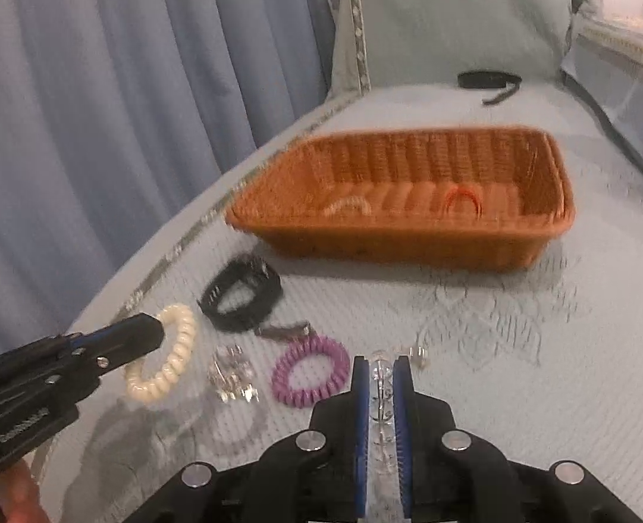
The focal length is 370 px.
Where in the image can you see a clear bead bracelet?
[381,401]

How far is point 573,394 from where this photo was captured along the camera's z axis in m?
0.166

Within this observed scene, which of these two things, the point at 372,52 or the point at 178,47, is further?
the point at 372,52

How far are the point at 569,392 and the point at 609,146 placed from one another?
48.2cm

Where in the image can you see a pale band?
[347, 204]

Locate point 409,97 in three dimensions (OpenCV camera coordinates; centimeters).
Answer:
(21.0, -42.2, 85.0)

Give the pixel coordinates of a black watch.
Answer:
(241, 295)

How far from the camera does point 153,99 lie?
0.639 metres

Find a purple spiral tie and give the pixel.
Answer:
[311, 370]

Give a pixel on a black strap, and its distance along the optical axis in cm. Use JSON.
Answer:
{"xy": [487, 80], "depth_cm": 83.8}

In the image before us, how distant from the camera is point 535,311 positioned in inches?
8.76

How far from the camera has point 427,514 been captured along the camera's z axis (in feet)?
0.201

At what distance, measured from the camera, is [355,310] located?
0.899ft

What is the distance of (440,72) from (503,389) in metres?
1.053

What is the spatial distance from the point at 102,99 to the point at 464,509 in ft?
2.255

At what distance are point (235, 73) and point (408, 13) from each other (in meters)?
0.579

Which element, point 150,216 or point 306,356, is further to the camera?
point 150,216

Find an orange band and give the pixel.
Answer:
(459,193)

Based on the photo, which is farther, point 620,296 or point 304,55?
point 304,55

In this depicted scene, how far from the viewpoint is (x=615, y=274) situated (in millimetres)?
225

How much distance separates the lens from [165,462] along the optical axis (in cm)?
21.1

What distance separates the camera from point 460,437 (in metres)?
0.074

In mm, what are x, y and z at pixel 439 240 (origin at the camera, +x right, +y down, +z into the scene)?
(82, -16, 247)
